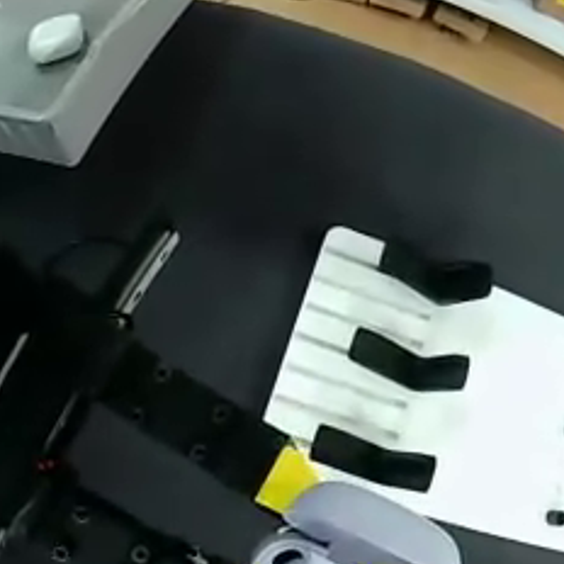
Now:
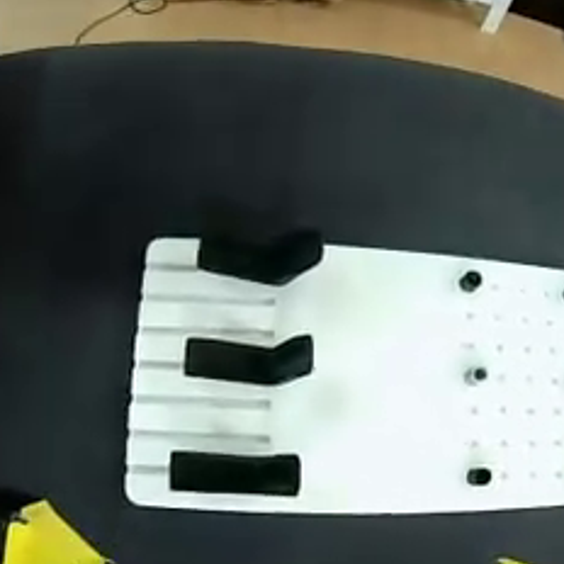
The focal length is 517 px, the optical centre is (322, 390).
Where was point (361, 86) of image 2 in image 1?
[532, 147]
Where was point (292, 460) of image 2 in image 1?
[428, 460]
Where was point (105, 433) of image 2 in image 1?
[246, 390]
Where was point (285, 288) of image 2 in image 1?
[443, 308]
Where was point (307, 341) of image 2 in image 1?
[464, 361]
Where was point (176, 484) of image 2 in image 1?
[314, 455]
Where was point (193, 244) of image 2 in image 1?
[377, 244]
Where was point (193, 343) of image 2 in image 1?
[362, 333]
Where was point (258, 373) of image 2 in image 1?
[406, 376]
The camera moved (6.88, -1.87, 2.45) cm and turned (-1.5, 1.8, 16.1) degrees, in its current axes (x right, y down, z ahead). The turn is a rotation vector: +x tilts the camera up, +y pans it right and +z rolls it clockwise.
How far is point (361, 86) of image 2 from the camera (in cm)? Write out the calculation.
Match in image 1: (532, 147)
Lens distortion: too large to triangulate
Depth by eye ≈ 34.1 cm
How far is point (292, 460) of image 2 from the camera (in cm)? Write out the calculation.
Match in image 1: (428, 460)
Lens distortion: small
With the camera's turn undone = (428, 460) rotated by (1.5, -1.8, -16.1) degrees = (424, 416)
Parallax in x = 424 - 292 = 132 px
Pixels from centre = 424 - 322 = 102 px
Depth = (focal length * move right - pixels from centre * move ahead) / parallax = (517 * 6.88 - 102 * 2.45) / 132 = (3556.96 - 249.9) / 132 = 3307.06 / 132 = 25.1 cm
